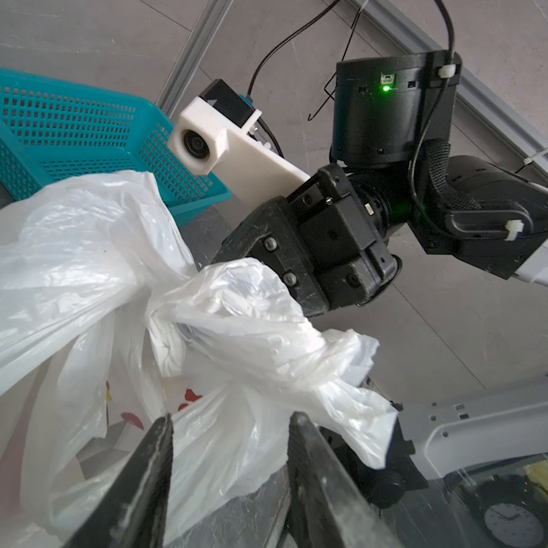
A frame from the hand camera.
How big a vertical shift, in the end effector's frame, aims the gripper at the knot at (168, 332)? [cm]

Up by 0.7 cm.

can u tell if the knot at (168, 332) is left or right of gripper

Left.

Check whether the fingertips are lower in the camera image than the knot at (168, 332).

Yes.

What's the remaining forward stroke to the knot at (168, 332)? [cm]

3.8 cm.

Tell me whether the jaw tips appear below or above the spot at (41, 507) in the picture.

Above.

